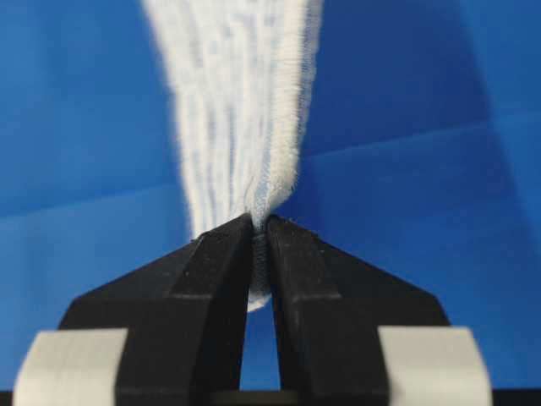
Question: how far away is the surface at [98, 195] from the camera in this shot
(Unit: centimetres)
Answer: Roughly 31.5 cm from the viewpoint.

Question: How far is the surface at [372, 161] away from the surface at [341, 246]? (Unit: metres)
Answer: Estimated: 0.049 m.

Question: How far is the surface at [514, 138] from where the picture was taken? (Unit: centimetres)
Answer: Close to 28.7 cm.

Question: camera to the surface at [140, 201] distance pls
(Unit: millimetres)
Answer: I'd estimate 310 mm.

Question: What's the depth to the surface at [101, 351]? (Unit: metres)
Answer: Approximately 0.071 m.

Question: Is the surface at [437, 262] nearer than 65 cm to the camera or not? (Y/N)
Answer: Y

